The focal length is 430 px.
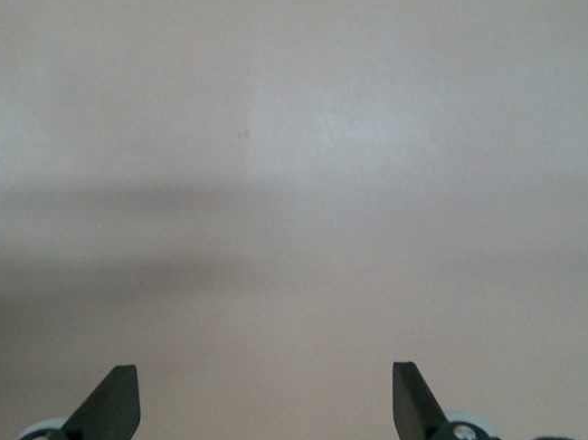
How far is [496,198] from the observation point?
51.1cm

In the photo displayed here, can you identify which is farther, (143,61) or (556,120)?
(556,120)

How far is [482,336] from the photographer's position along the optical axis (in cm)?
53.6

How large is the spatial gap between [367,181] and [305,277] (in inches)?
5.21

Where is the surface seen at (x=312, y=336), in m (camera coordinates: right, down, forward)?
(0.022, 0.139, 0.520)

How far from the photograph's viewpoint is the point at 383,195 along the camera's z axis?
0.500m

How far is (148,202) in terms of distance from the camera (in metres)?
0.479

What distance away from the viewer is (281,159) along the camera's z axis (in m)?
0.483

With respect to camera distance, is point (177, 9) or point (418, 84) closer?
point (177, 9)

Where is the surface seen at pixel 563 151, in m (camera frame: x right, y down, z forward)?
(0.320, -0.082, 0.507)

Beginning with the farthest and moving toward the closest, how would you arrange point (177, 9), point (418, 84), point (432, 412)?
1. point (418, 84)
2. point (177, 9)
3. point (432, 412)

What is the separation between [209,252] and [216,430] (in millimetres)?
221

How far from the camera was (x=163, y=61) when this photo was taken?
455 millimetres

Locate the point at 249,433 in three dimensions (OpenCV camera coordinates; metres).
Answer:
(-0.054, 0.262, 0.531)

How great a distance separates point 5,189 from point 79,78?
5.73 inches

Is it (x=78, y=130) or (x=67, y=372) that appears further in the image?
(x=67, y=372)

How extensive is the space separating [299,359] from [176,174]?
26.0 cm

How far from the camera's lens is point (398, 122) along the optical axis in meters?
0.488

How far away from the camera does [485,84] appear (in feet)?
1.601

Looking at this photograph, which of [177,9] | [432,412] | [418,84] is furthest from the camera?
[418,84]

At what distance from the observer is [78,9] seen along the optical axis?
1.446 ft

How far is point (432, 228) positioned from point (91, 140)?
1.301 feet

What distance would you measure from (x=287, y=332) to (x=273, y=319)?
0.023 metres
